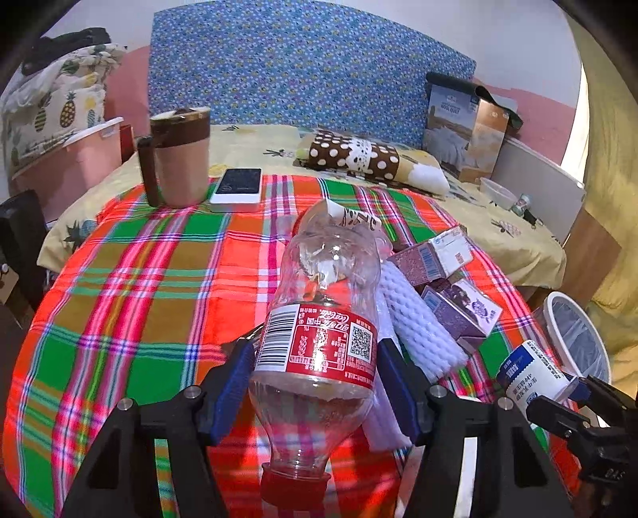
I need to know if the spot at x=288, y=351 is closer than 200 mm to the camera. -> Yes
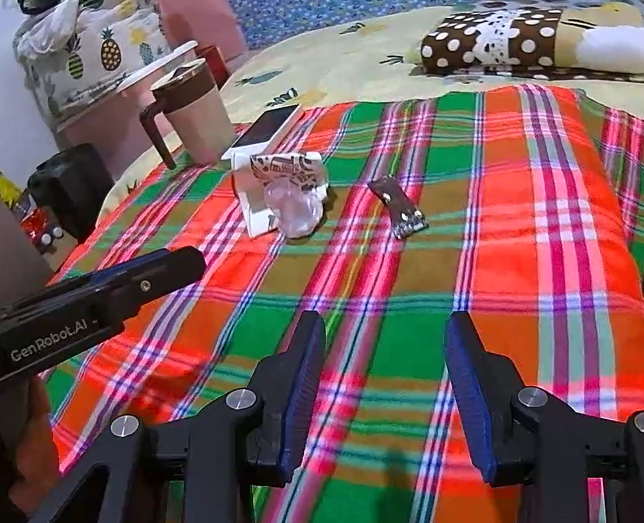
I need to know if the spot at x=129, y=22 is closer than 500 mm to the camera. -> No
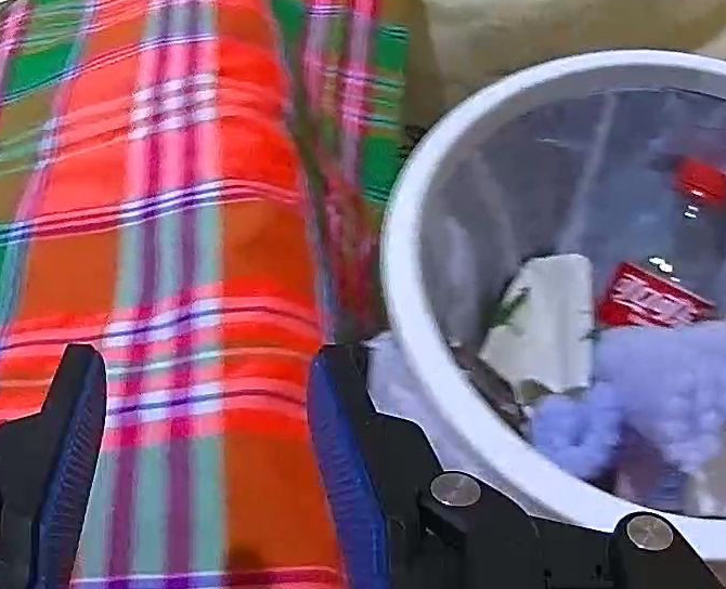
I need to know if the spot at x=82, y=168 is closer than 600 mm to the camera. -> Yes
